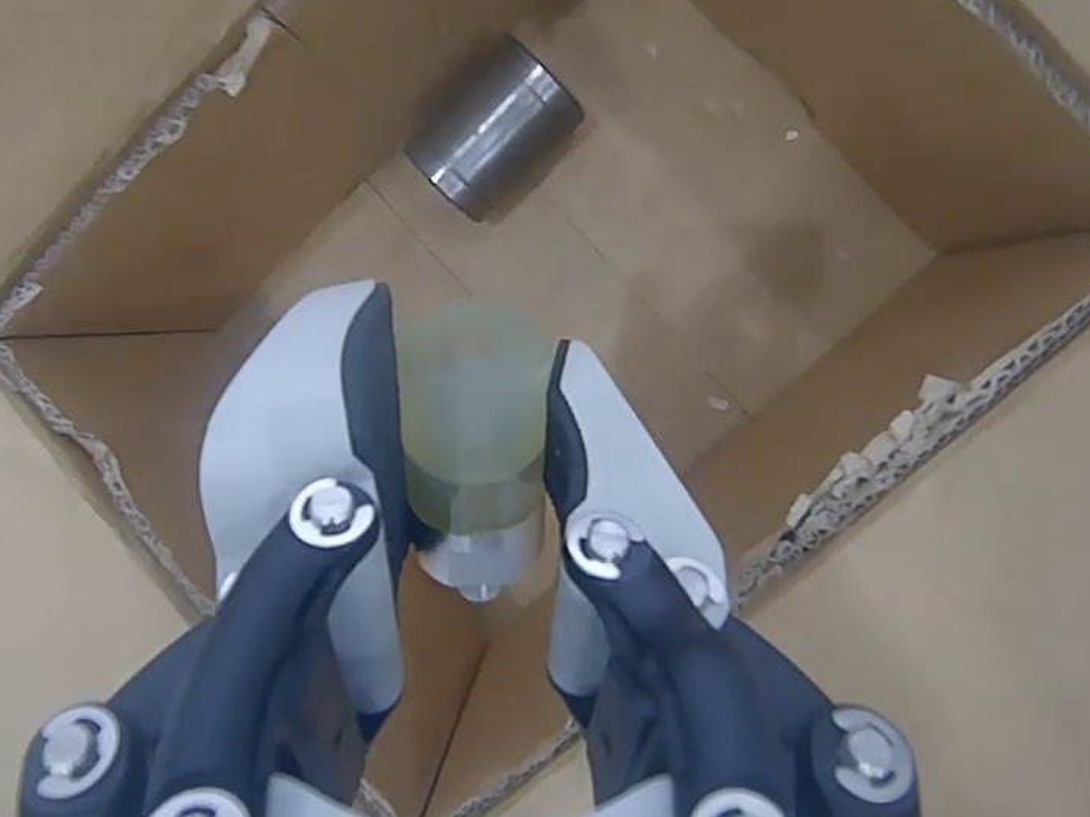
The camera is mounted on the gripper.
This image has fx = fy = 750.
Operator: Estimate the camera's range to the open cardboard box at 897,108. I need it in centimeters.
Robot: I'd estimate 27.2 cm.
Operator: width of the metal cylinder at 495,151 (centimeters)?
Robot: roughly 6.9 cm
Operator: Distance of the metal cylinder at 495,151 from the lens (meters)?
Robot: The depth is 0.325 m.
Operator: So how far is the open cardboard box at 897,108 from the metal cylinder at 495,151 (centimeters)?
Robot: About 15.8 cm, straight-line.
